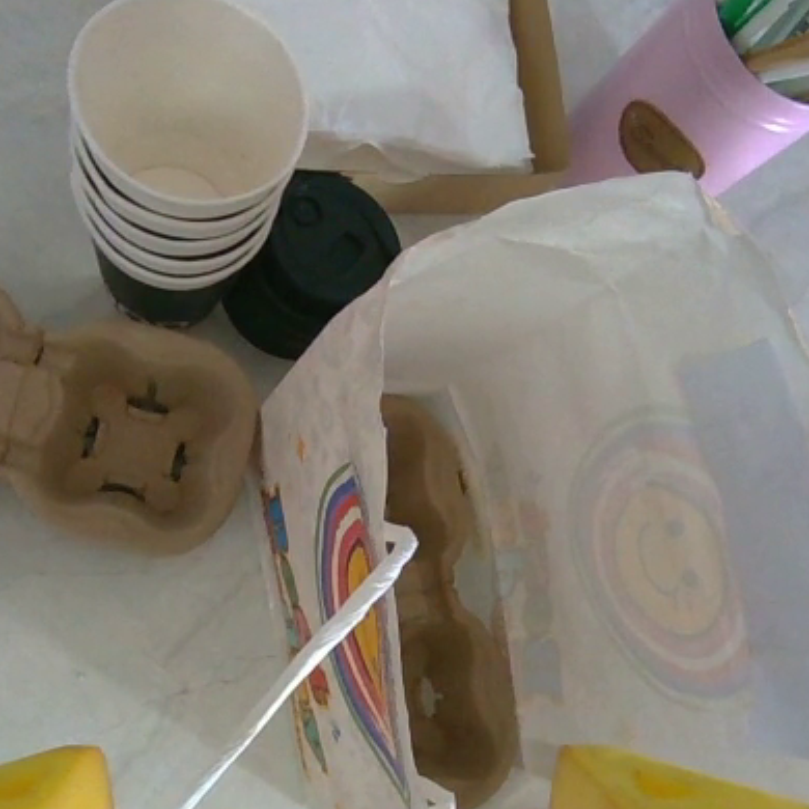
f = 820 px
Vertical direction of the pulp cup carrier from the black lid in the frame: down
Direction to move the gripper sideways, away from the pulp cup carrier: left.
